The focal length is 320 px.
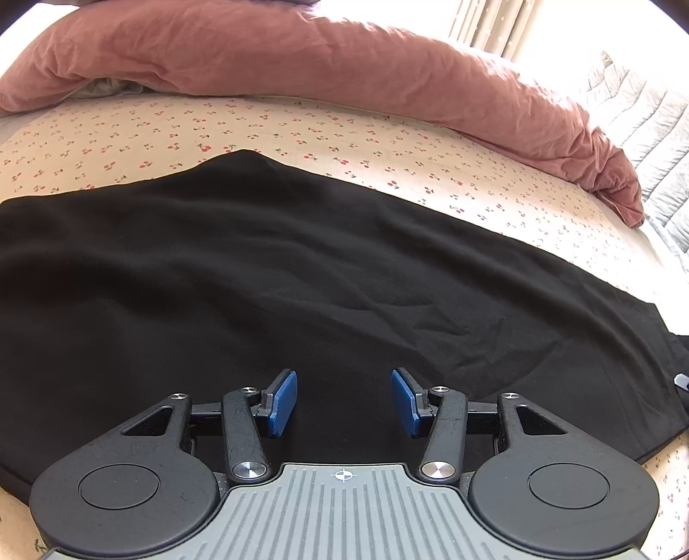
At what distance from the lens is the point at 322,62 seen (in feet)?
1.239

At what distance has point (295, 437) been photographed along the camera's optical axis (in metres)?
0.141

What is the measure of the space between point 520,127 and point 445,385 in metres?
0.602

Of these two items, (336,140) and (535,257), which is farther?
(336,140)

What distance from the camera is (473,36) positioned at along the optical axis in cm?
155.8

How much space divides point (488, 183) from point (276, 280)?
0.368 m

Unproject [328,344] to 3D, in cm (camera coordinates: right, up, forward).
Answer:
(-0.9, -2.5, 17.5)

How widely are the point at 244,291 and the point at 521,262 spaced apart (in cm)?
25.8

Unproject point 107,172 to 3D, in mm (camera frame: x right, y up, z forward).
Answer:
(-237, 126, 240)

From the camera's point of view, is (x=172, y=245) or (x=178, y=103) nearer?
(x=172, y=245)

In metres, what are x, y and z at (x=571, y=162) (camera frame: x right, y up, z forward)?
(0.552, 0.331, 0.589)

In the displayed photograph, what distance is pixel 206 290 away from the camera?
176mm

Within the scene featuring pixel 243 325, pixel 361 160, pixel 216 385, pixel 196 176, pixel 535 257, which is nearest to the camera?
pixel 216 385

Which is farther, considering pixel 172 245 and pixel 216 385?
pixel 172 245

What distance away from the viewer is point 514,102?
0.482 meters

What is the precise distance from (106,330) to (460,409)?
0.176 metres

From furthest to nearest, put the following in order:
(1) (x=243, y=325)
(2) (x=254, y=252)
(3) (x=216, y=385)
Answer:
1. (2) (x=254, y=252)
2. (1) (x=243, y=325)
3. (3) (x=216, y=385)

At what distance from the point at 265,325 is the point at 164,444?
110mm

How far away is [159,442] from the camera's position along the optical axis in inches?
2.55

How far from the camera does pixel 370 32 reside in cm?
37.9

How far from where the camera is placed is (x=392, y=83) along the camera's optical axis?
424mm

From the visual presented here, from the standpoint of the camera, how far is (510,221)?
0.354 meters

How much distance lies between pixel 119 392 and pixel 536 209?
53.7cm
